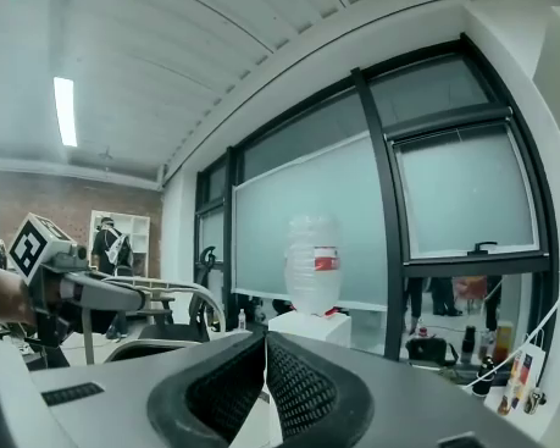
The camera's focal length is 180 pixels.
What is the Euclidean distance between the spot at pixel (287, 316) and the spot at pixel (116, 260), in centimetres?
233.3 centimeters.
Ranking the spot at pixel (358, 271) and the spot at pixel (254, 274) by distance from the camera, which comes out farther?
The spot at pixel (254, 274).
dist the spot at pixel (254, 274) to the spot at pixel (162, 119), in centimetres?
229.7 centimeters.
